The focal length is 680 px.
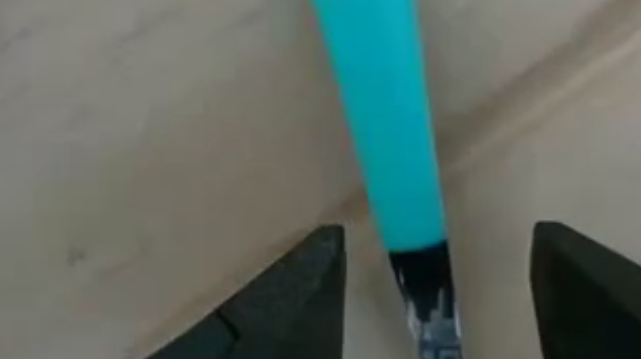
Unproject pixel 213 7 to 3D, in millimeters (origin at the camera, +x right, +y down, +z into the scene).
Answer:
(-16, -27, 105)

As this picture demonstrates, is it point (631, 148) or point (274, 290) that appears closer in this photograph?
point (274, 290)

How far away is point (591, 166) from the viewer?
4.16 inches

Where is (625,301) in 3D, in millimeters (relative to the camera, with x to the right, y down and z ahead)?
(34, 14, 74)

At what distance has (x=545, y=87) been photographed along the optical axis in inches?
4.09

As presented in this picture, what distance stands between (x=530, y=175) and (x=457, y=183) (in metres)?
0.012

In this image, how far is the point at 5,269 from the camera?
11.6 cm

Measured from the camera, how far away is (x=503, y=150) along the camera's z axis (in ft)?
0.349

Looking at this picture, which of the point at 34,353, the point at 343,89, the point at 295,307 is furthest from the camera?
the point at 34,353

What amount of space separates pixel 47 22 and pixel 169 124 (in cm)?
2.4

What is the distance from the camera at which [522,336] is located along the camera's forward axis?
11.2cm

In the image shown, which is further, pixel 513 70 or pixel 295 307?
pixel 513 70

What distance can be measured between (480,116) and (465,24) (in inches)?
0.58

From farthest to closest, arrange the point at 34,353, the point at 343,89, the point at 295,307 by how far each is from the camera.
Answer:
1. the point at 34,353
2. the point at 343,89
3. the point at 295,307

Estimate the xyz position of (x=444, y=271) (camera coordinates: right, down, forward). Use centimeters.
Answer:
(1.9, 1.4, 10.5)

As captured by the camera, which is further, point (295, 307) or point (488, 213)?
point (488, 213)

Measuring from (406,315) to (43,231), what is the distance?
0.198 ft

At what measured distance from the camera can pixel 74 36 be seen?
0.108 metres

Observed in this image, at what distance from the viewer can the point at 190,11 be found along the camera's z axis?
0.347ft

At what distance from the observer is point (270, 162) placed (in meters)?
0.109

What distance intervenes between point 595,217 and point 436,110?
3.1cm

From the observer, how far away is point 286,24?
10.5 cm

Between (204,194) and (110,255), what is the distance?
1.9 centimetres
